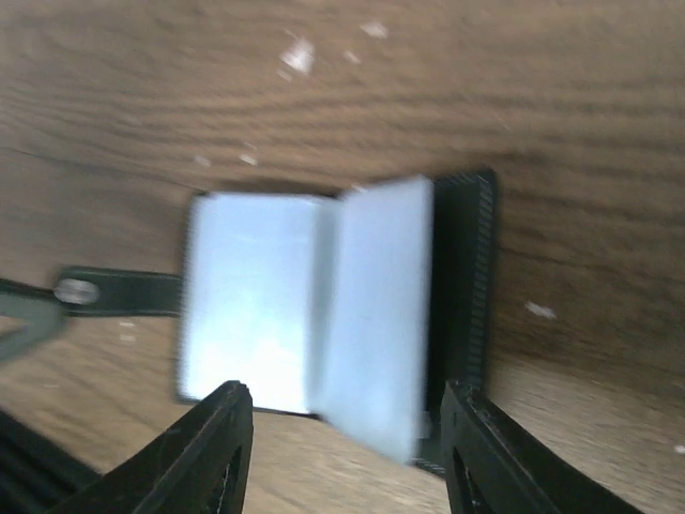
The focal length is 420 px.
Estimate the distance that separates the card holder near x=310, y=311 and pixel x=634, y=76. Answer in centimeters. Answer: 15.6 centimeters.
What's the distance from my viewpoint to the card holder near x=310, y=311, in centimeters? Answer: 18.6 centimeters.
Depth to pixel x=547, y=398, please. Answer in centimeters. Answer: 15.6 centimeters.
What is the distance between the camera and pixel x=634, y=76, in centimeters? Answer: 15.3 centimeters.
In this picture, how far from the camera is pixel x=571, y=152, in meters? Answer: 0.160 meters.
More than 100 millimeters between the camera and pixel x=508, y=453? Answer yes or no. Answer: No.
